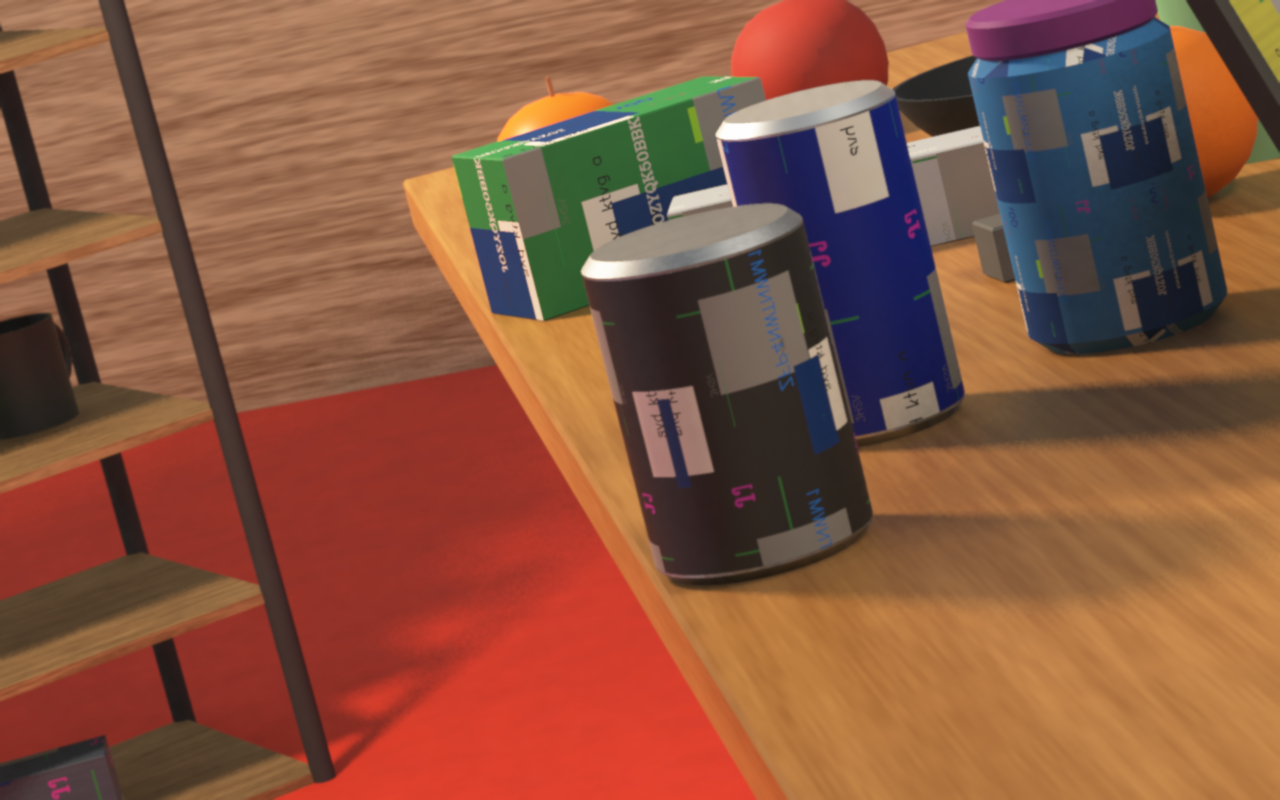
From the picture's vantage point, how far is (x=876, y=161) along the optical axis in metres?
1.41

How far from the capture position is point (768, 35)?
6.854 ft

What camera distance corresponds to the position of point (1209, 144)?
1675 millimetres

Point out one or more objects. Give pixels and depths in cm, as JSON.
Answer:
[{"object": "box", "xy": [589, 187], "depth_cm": 182.0}]

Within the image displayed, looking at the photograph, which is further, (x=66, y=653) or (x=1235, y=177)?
(x=66, y=653)

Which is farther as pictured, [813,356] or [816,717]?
[813,356]

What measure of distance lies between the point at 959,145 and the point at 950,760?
72.8cm

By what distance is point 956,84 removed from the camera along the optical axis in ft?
6.59

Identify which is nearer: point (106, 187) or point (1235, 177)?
point (1235, 177)

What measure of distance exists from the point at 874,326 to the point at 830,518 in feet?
0.48

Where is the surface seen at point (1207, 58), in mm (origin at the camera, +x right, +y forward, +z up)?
(239, 1680, 144)

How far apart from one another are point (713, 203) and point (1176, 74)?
0.34 m

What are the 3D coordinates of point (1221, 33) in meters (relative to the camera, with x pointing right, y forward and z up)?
(0.176, 1.208, 0.111)

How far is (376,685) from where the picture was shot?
11.896 ft

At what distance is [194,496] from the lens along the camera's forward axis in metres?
4.64

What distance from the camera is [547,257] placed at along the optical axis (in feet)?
5.95

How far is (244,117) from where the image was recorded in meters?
4.97

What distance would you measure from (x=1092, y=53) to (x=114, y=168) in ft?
12.07
